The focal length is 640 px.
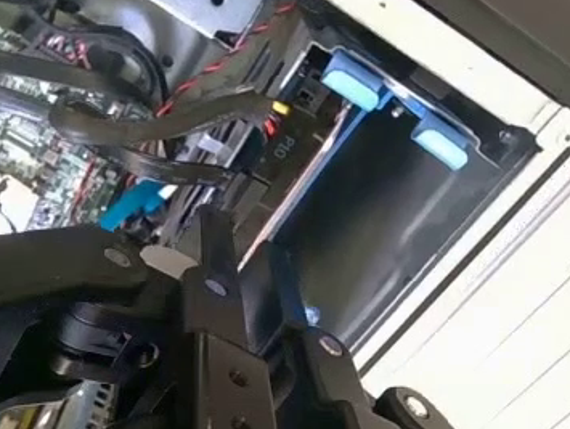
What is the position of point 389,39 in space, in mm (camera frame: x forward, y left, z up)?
(168, -26, 43)

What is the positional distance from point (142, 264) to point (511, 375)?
1.174 ft

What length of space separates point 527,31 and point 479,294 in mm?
247

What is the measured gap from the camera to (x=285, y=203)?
207mm

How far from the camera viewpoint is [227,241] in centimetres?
14.2

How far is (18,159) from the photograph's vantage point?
0.334m

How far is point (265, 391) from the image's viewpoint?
0.093 meters

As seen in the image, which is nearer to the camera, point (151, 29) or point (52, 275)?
point (52, 275)

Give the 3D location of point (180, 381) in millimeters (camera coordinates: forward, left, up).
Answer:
(91, 15, -25)

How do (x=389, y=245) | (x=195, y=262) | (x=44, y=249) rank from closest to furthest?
(x=44, y=249), (x=195, y=262), (x=389, y=245)

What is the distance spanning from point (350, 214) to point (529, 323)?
0.174 m

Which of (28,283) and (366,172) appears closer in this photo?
(28,283)

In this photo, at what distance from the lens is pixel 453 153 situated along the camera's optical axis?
7.40 inches

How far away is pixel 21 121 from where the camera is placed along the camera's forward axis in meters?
0.326

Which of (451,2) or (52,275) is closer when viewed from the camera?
(52,275)

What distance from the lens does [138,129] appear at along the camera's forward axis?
0.165 metres

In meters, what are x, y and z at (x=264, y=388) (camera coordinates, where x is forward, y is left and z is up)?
(0.093, 0.003, -0.026)

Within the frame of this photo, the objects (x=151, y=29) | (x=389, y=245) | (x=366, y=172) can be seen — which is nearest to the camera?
(x=389, y=245)

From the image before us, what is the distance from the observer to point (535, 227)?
14.62 inches

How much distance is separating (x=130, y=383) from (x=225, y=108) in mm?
92

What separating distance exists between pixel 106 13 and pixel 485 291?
263 millimetres

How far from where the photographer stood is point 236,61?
0.244 m

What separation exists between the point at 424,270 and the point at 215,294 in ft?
0.342
